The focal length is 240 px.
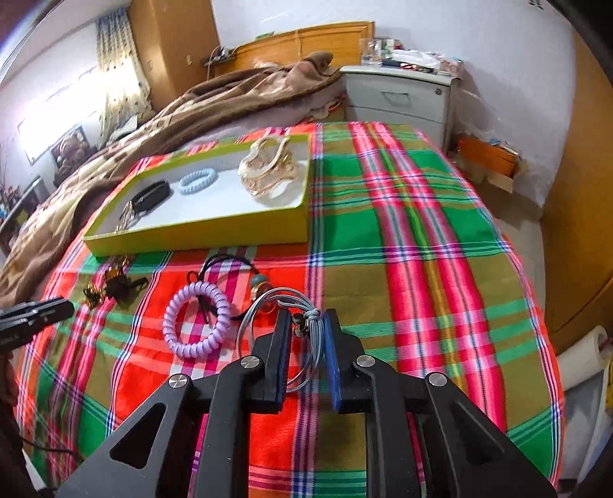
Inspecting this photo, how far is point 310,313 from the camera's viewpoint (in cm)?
11.9

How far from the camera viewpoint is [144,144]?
471mm

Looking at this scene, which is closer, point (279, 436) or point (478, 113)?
point (279, 436)

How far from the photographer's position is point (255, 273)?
162 millimetres

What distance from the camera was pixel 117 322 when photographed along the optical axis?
0.480ft

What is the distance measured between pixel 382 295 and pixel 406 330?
0.089ft

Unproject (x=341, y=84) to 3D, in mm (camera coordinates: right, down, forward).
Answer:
(143, -683, 740)

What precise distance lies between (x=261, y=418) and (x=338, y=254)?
0.116m

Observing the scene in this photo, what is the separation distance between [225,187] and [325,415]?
239 millimetres

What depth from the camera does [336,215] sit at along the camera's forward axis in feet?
0.631

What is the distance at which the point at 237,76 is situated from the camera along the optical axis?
1055mm

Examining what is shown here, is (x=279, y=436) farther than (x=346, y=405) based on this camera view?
Yes

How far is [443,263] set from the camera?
0.480 ft

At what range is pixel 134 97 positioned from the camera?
152.1 cm

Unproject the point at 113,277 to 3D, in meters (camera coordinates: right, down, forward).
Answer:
(-0.164, 0.017, 0.152)

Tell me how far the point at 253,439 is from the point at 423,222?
0.627 feet

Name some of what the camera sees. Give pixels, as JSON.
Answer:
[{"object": "grey-blue looped cord", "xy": [316, 333]}, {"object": "lilac spiral hair tie", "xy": [197, 326]}]

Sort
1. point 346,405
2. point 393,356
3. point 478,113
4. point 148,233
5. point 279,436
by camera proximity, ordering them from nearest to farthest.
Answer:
point 346,405 → point 279,436 → point 393,356 → point 148,233 → point 478,113
